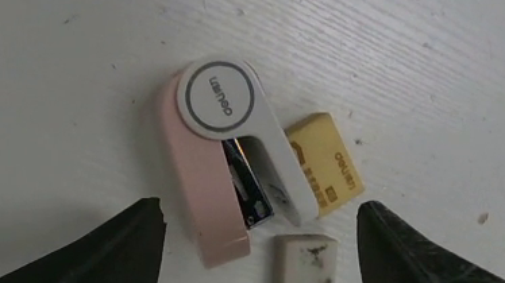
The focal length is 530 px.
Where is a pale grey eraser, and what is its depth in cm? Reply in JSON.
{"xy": [304, 275], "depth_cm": 18.9}
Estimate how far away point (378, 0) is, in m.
0.201
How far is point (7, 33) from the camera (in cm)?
15.9
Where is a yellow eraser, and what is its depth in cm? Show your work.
Pixel: (316, 140)
Opposite edges: (305, 119), (343, 204)
Size in the image = √((343 − 305)² + (204 − 119)²) = 93 px
Actual size ≈ 3.3 cm
Depth = focal length × actual size ÷ size in the image = 530 × 3.3 ÷ 93 = 18.8 cm
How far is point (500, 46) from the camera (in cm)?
22.2
